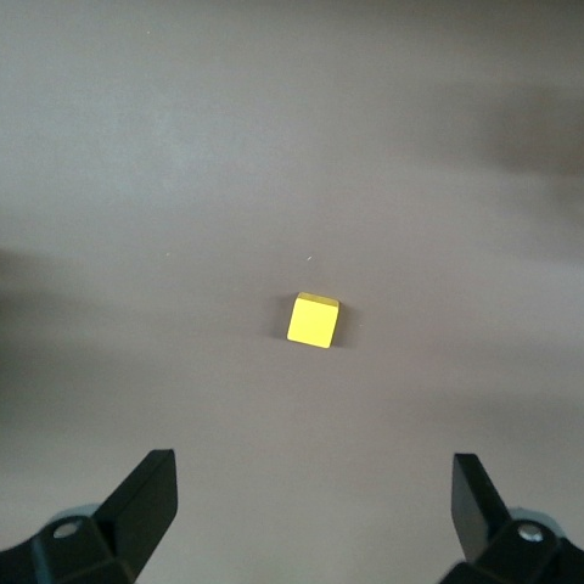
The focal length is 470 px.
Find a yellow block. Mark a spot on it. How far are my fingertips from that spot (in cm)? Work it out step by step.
Where the fingertips would meet: pixel (318, 465), depth ≈ 16.4 cm
Yellow block: pixel (315, 313), depth ≈ 53.4 cm
Ahead = object depth - fingertip depth = 53.4 - 16.4 = 37.0 cm
Right of the fingertips ≈ -2.8 cm
Down from the fingertips ≈ -3.8 cm
Distance = √(ahead² + right² + down²) = √(37.0² + (-2.8)² + (-3.8)²) = 37.3 cm
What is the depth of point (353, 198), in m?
0.57
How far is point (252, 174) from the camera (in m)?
0.56
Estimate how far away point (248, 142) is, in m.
0.56
